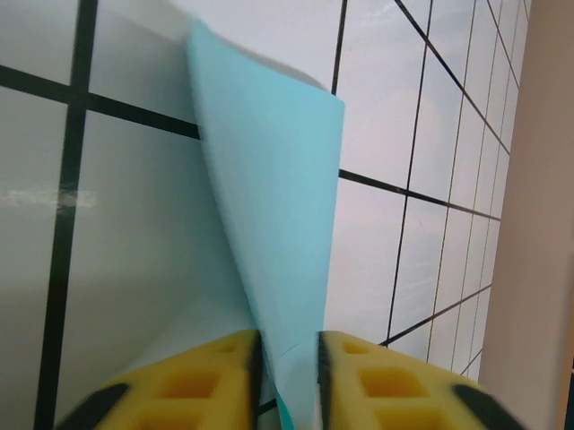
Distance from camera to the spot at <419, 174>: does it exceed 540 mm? Nope.
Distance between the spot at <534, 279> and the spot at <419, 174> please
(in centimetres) 45.5 cm.
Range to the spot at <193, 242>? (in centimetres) 10.7 cm.
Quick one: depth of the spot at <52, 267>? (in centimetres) 7.8 cm.
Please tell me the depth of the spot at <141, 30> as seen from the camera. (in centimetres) 8.7 cm.
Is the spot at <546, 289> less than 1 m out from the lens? Yep.
